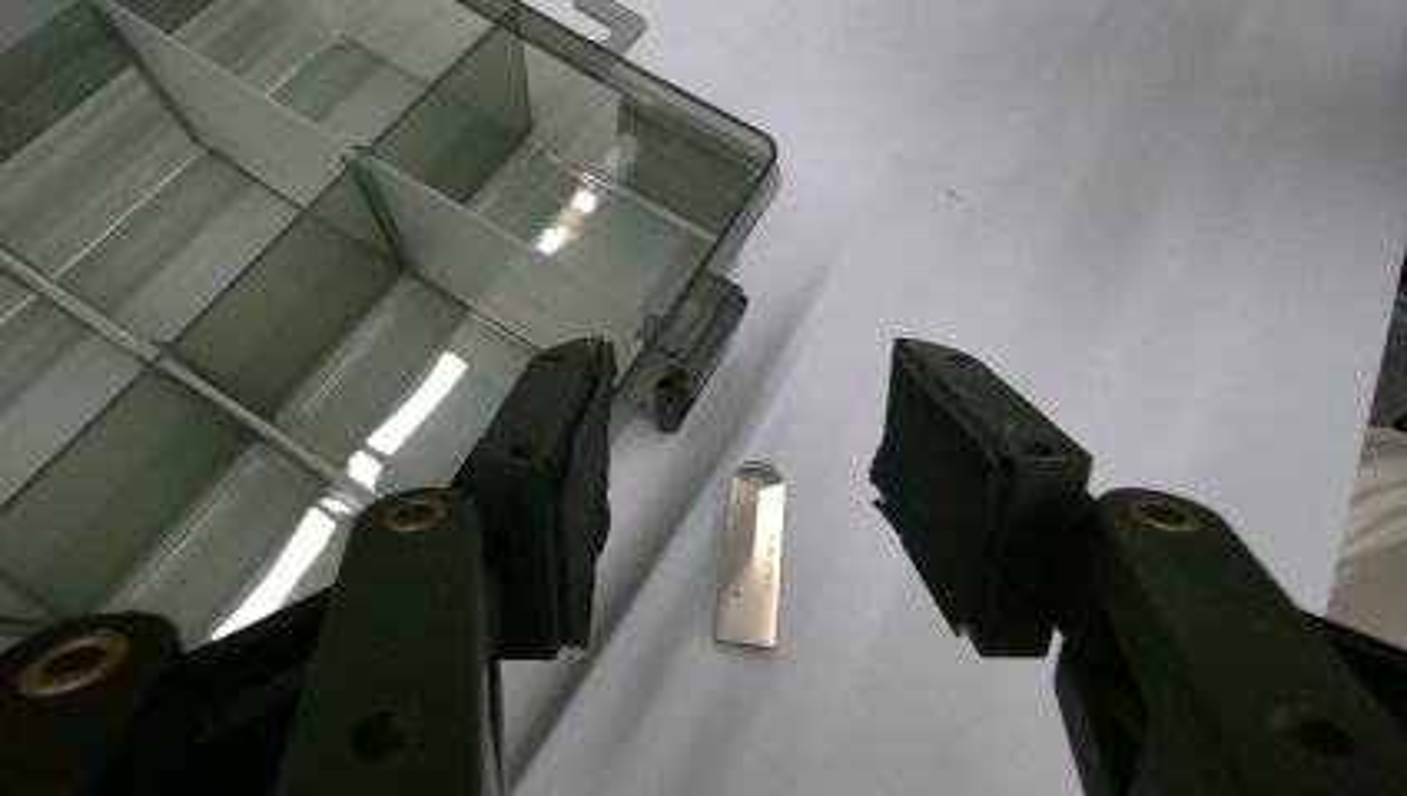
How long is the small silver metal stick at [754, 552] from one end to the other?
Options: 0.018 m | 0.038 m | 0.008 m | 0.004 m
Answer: 0.038 m
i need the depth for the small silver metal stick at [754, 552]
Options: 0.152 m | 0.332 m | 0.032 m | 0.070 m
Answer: 0.152 m
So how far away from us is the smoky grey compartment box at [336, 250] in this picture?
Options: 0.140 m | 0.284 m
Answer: 0.140 m
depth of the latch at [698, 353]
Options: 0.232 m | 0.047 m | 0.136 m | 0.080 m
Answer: 0.136 m
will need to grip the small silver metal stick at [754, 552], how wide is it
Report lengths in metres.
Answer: 0.013 m
